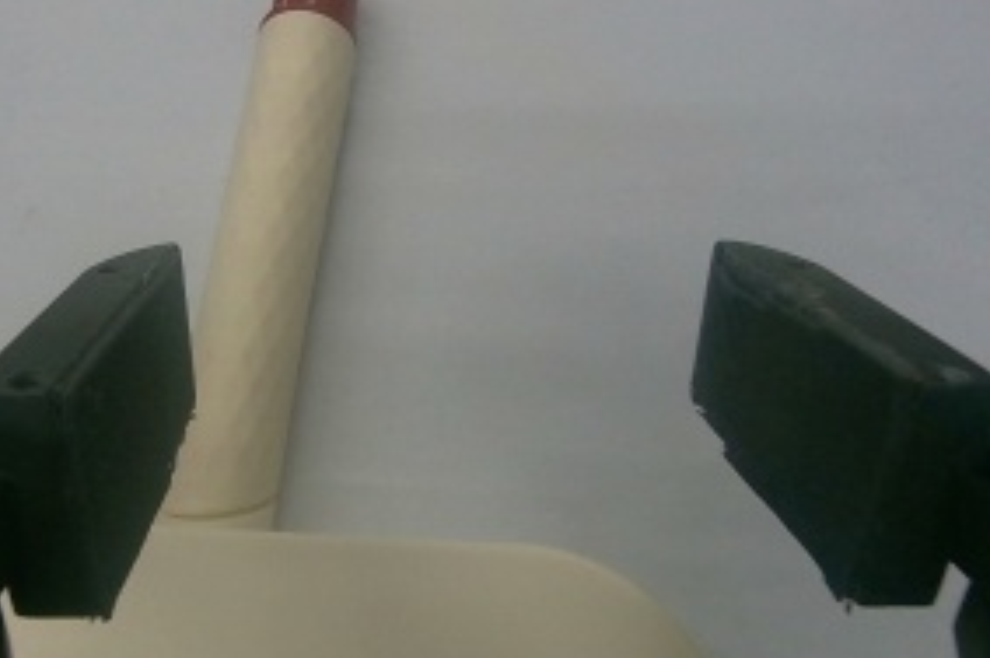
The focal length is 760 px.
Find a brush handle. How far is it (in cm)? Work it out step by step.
Position in the image: (285, 246)
Edge pixels: (223, 223), (323, 242)
Apparent span = sqrt((323 - 223)**2 + (242 - 223)**2) = 102 px
Real span ~ 2.1 cm
Depth = focal length * real span / apparent span = 760 * 2.1 / 102 = 15.6 cm
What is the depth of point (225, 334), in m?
0.150
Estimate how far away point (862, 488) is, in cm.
7.1
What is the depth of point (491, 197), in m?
0.169
